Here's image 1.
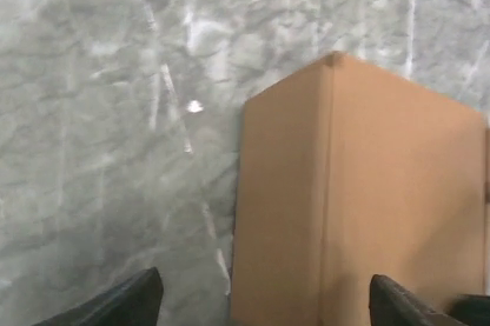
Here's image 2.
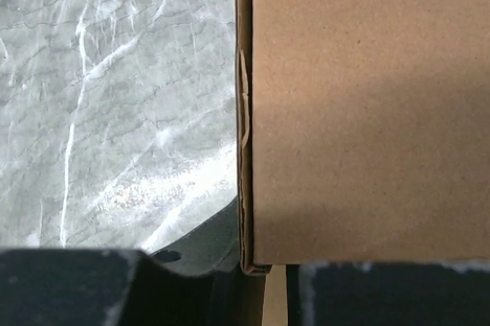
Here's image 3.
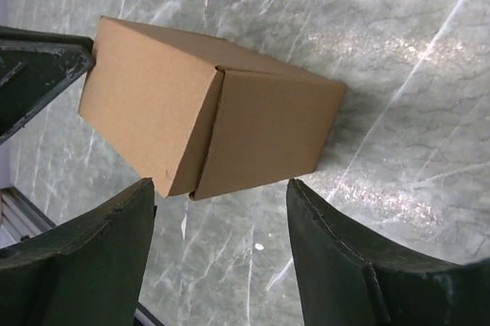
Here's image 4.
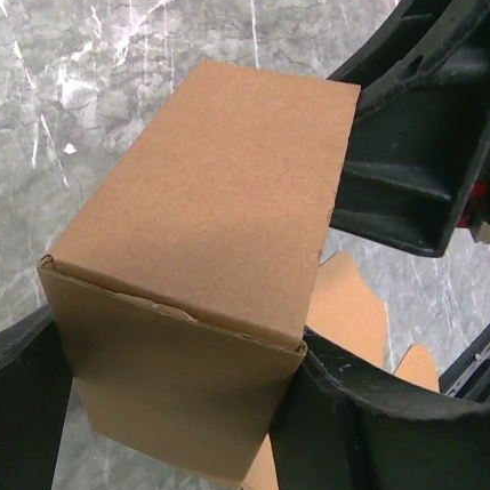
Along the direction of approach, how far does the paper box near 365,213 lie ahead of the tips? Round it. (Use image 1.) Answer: Approximately 0.03 m
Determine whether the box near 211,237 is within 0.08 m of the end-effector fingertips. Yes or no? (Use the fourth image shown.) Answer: Yes
